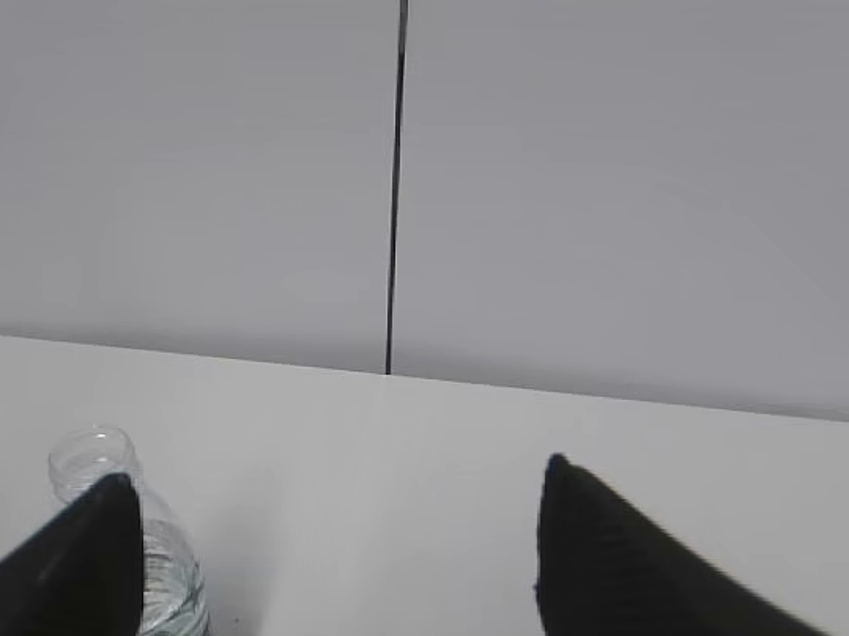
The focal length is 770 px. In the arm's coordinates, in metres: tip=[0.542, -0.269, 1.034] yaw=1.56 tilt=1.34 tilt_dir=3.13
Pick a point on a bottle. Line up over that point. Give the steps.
Bottle: pixel (164, 632)
Spot straight below the gripper: below the image
Offset right in the image ≈ -0.065 m
Offset up in the image ≈ 0.093 m
Image right, in the arm's axes = (cos(yaw), sin(yaw)) = (cos(1.56), sin(1.56)) = (0.011, 1.000)
Image up, in the arm's axes = (-sin(yaw), cos(yaw)) = (-1.000, 0.011)
Move = offset right × image right + offset up × image up = -0.065 × (0.011, 1.000) + 0.093 × (-1.000, 0.011) = (-0.094, -0.064) m
Goal = tip + move = (0.542, -0.269) + (-0.094, -0.064) = (0.448, -0.333) m
Length of the move = √((-0.094)² + (-0.064)²) = 0.114 m
Lined up before moving (within 0.02 m)? 0.114 ≥ 0.02, so no
